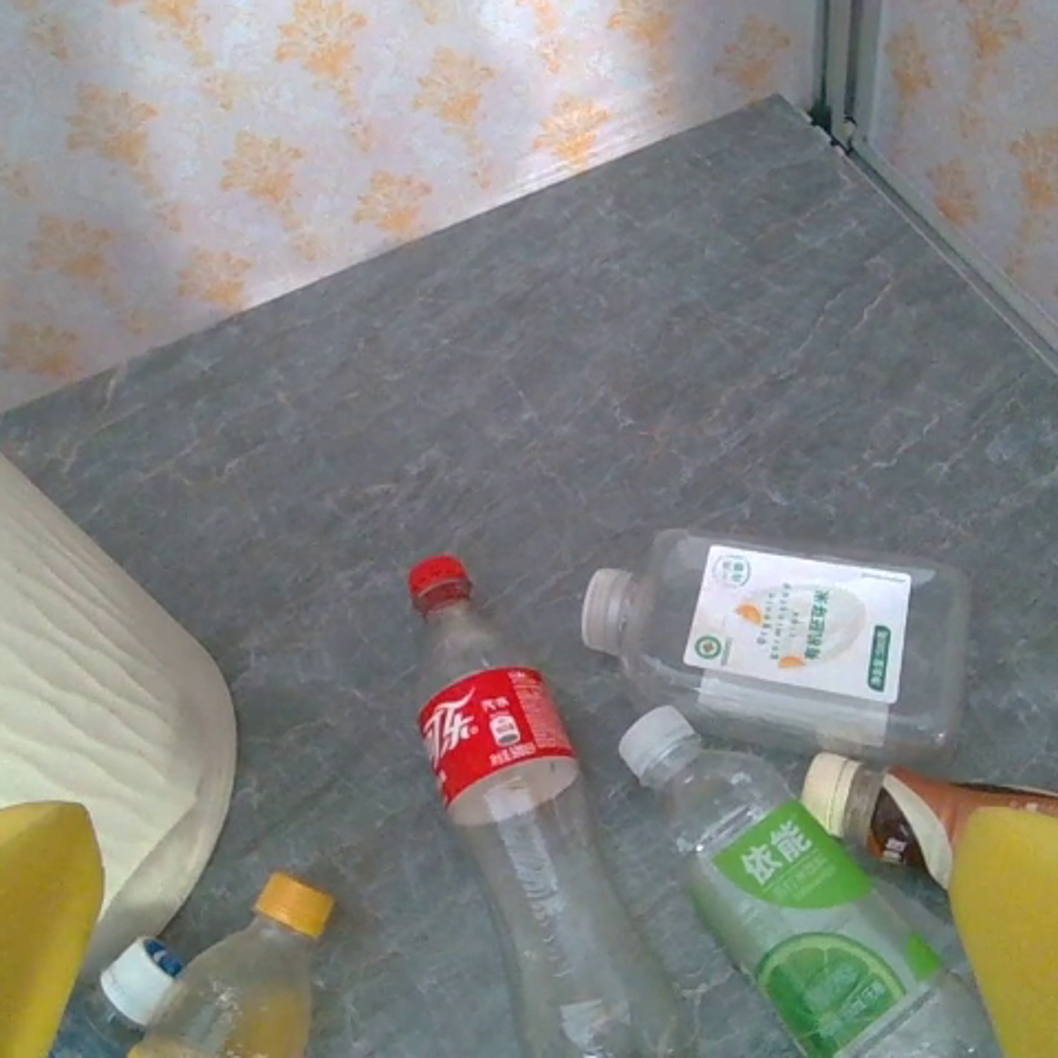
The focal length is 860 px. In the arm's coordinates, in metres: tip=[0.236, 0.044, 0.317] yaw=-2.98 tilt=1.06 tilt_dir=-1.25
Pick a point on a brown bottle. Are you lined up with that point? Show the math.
Brown bottle: at (891, 805)
Where the gripper would land if it went straight down: (735, 1023)
Error right in the picture ≈ 0.071 m
Error up in the picture ≈ 0.071 m
Picture right, in the arm's axes = (cos(yaw), sin(yaw)) = (cos(-2.98), sin(-2.98)) = (-0.987, -0.161)
Picture up, in the arm's axes = (-sin(yaw), cos(yaw)) = (0.161, -0.987)
Move = error right × picture right + error up × picture up = 0.071 × (-0.987, -0.161) + 0.071 × (0.161, -0.987) = (-0.059, -0.082) m
Goal = tip + move = (0.236, 0.044) + (-0.059, -0.082) = (0.177, -0.038) m
Distance to move = √((-0.059)² + (-0.082)²) = 0.101 m
Lined up (within 0.02 m)? 0.101 ≥ 0.02, so no
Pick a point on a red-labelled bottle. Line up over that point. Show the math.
Red-labelled bottle: at (505, 772)
Where the gripper would land if it went straight down: (735, 1023)
Error right in the picture ≈ -0.078 m
Error up in the picture ≈ 0.088 m
Picture right, in the arm's axes = (cos(yaw), sin(yaw)) = (cos(-2.98), sin(-2.98)) = (-0.987, -0.161)
Picture up, in the arm's axes = (-sin(yaw), cos(yaw)) = (0.161, -0.987)
Move = error right × picture right + error up × picture up = -0.078 × (-0.987, -0.161) + 0.088 × (0.161, -0.987) = (0.091, -0.074) m
Goal = tip + move = (0.236, 0.044) + (0.091, -0.074) = (0.327, -0.030) m
Distance to move = √(0.091² + (-0.074)²) = 0.117 m
Lined up to begin with (within 0.02 m)? 0.117 ≥ 0.02, so no
